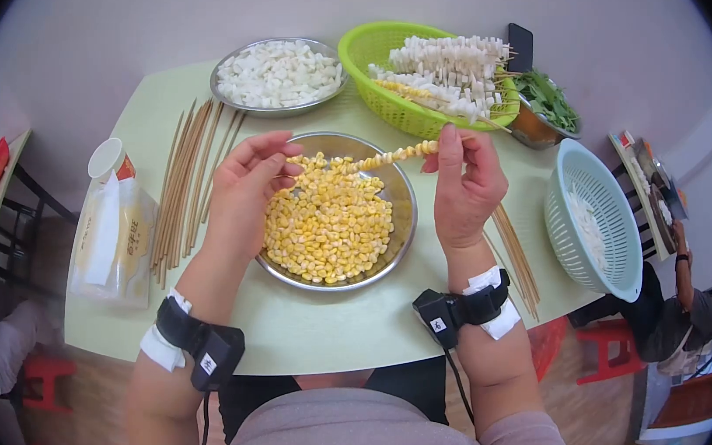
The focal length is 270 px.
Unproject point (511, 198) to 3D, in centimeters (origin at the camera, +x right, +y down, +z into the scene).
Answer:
(28.3, -4.5, 43.0)

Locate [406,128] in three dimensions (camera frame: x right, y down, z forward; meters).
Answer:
(0.077, -0.144, 0.391)

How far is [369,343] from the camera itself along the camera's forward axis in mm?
282

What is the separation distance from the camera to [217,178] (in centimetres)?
22.3

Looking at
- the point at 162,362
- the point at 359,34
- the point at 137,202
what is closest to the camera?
the point at 162,362

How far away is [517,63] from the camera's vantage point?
0.453 metres

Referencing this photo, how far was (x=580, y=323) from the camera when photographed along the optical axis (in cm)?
110.6

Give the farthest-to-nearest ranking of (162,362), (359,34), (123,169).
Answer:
1. (359,34)
2. (123,169)
3. (162,362)

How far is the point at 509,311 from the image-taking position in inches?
9.52

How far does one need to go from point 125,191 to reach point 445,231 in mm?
347

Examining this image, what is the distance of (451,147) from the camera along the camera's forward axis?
0.200m

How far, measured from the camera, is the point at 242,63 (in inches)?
15.98

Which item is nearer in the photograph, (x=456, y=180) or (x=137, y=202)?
(x=456, y=180)

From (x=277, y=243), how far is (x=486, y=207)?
22.1 cm

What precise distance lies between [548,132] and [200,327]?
66.5 cm

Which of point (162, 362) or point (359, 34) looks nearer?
point (162, 362)

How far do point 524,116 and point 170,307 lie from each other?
2.092 ft

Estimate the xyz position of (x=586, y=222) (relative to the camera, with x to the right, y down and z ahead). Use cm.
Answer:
(44.8, -0.4, 37.9)

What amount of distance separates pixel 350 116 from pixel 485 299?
1.121ft

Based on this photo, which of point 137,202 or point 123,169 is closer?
point 137,202

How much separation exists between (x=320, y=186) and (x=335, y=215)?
0.048 metres

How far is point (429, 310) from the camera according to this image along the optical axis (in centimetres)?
26.3

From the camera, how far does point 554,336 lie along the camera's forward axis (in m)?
0.926
